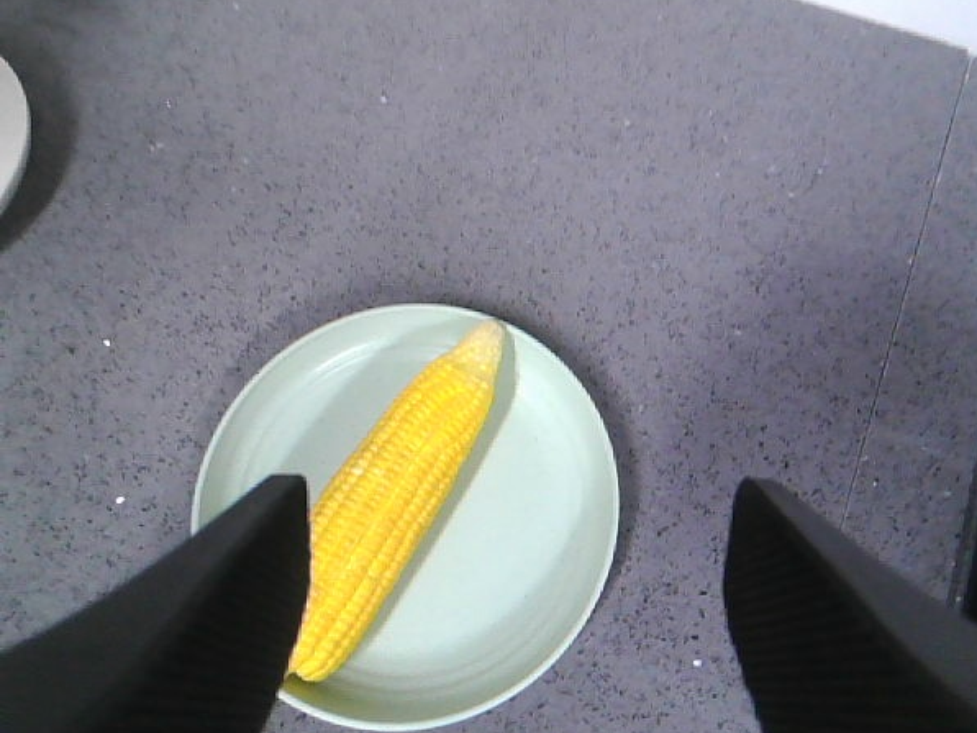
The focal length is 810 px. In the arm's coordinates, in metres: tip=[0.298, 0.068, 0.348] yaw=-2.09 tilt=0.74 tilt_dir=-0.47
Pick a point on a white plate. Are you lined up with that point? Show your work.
White plate: at (497, 592)
Going straight down, the gripper lands at: (534, 614)
Gap right in the picture ≈ -0.017 m
Gap up in the picture ≈ 0.009 m
Picture right, in the arm's axes = (cos(yaw), sin(yaw)) = (cos(-2.09), sin(-2.09)) = (-0.496, -0.868)
Picture up, in the arm's axes = (-sin(yaw), cos(yaw)) = (0.868, -0.496)
Move = gap right · picture right + gap up · picture up = -0.017 · (-0.496, -0.868) + 0.009 · (0.868, -0.496) = (0.016, 0.010) m
New position = tip + move = (0.298, 0.068) + (0.016, 0.010) = (0.314, 0.078) m
Distance to move = √(0.016² + 0.010²) = 0.019 m
Lined up (within 0.02 m)? 0.019 < 0.02, so yes
